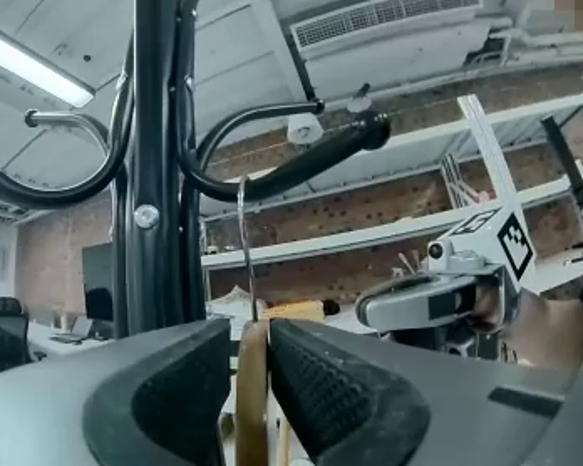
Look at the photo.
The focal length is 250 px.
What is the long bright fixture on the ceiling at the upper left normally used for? It is used to light the room.
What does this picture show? A gripper holds a thin tan object in front of a black stand with curved arms, in a room with shelves, a brick wall and a second gripper-like device on the right.
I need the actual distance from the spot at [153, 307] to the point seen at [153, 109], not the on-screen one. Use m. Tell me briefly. Looks like 0.10 m.
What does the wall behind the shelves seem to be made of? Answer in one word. Brick
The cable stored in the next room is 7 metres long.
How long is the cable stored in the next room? The cable is 7 metres long.
